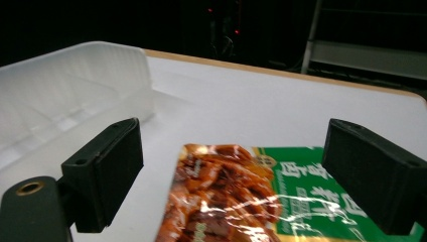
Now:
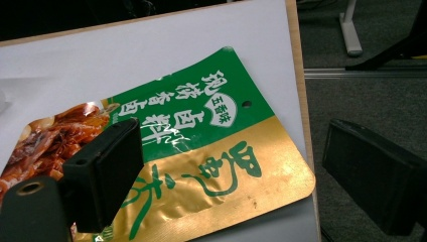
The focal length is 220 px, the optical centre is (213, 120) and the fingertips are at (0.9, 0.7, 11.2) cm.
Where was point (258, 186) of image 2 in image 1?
out of view
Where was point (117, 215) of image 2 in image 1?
out of view
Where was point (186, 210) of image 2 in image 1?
out of view
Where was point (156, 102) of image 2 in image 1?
[317, 173]
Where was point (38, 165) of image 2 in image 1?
[211, 196]
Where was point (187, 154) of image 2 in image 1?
out of view
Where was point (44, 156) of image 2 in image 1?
[215, 188]
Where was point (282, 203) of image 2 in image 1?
out of view
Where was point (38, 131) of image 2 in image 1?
[193, 155]
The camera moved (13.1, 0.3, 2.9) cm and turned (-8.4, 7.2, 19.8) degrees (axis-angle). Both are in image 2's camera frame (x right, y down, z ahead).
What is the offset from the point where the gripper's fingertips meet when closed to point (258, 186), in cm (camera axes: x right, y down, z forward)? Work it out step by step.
In image 1: out of view, so can't triangulate
Estimated depth ≈ 12.9 cm
Right of the camera = (x - centre x) * depth / focal length = (258 - 213) * 12.9 / 220 = 2.6 cm
Down from the camera = (y - centre y) * depth / focal length = (186 - 120) * 12.9 / 220 = 3.9 cm
From the fingertips = (right, down, depth) - fingertips = (2.6, 3.9, 12.9) - (0.9, 0.7, 11.2) = (1.7, 3.2, 1.7) cm
Between the fingers? no
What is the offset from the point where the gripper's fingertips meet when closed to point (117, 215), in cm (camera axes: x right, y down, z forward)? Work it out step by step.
In image 1: out of view, so can't triangulate
Estimated depth ≈ 13.8 cm
Right of the camera = (x - centre x) * depth / focal length = (117 - 213) * 13.8 / 220 = -6.0 cm
Down from the camera = (y - centre y) * depth / focal length = (215 - 120) * 13.8 / 220 = 6.0 cm
From the fingertips = (right, down, depth) - fingertips = (-6.0, 6.0, 13.8) - (0.9, 0.7, 11.2) = (-6.9, 5.3, 2.6) cm
Between the fingers? no
